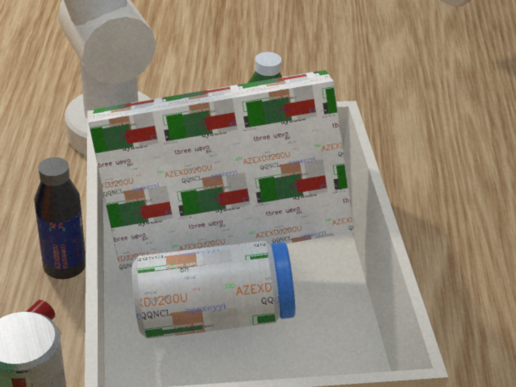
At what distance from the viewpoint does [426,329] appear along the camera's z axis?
89.0 cm

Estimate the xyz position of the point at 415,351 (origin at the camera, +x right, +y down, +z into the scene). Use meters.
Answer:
(0.141, 0.141, 0.909)

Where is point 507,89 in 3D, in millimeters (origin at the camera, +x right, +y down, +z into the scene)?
(343, -143, 1398)

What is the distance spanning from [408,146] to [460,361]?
0.35 meters

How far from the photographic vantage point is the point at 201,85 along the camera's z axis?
1.37 m

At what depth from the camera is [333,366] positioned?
1005 millimetres

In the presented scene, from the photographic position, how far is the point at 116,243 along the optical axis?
102.1cm

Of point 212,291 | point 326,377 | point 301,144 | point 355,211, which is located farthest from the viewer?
point 355,211

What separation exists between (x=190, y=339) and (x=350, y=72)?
0.54m

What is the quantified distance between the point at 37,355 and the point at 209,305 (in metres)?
0.17

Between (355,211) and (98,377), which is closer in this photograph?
(98,377)

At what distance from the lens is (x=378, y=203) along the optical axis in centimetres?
102.3

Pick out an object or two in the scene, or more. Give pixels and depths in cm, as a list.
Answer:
- bottle (59, 221): 103.3 cm
- jar (213, 289): 93.5 cm

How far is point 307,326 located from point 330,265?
0.10 meters

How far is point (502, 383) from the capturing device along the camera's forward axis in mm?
1001

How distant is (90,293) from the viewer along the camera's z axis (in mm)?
907

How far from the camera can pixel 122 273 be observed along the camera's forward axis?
1.09 meters

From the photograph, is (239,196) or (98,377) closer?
(98,377)
